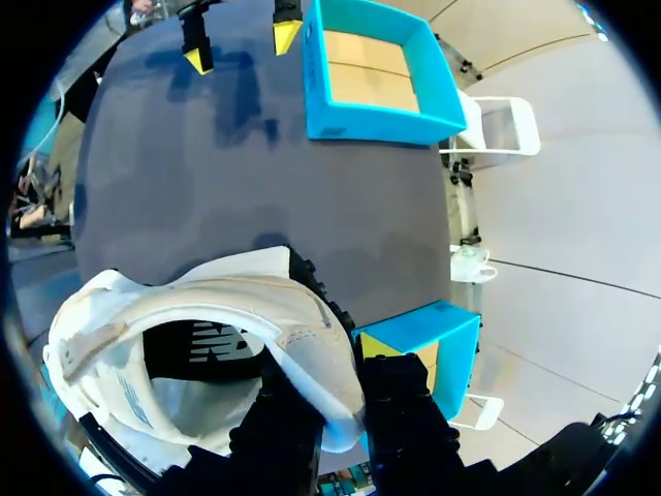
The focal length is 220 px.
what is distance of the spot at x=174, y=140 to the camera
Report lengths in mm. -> Roughly 286 mm.
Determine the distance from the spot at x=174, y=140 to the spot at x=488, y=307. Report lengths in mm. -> The distance is about 2182 mm.
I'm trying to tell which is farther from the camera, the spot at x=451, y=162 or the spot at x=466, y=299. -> It's the spot at x=466, y=299.
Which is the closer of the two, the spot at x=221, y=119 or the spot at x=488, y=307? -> The spot at x=221, y=119 is nearer the lens.
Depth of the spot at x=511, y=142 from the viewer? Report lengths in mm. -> 992 mm, roughly.
